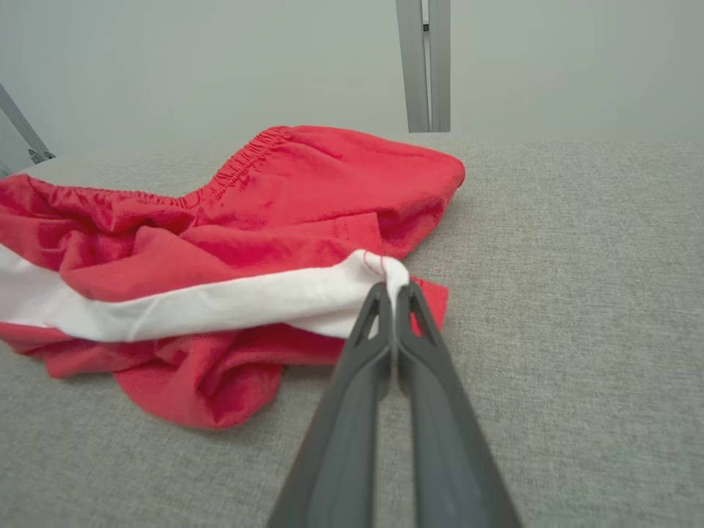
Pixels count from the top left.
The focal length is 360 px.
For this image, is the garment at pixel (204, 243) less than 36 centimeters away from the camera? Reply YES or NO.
YES
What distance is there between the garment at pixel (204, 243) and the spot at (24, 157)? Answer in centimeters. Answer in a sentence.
The actual distance between the garment at pixel (204, 243) and the spot at (24, 157) is close to 119.7 centimeters.
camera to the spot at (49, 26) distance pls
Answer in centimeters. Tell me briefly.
The depth of the spot at (49, 26) is 72.8 centimeters.
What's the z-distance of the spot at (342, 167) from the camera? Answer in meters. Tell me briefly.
The spot at (342, 167) is at a depth of 0.206 meters.
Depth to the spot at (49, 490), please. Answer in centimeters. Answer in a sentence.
The range from the camera to the spot at (49, 490) is 14.9 centimeters.
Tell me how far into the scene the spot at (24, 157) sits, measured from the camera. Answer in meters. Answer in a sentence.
Seen from the camera, the spot at (24, 157) lies at a depth of 0.994 meters.
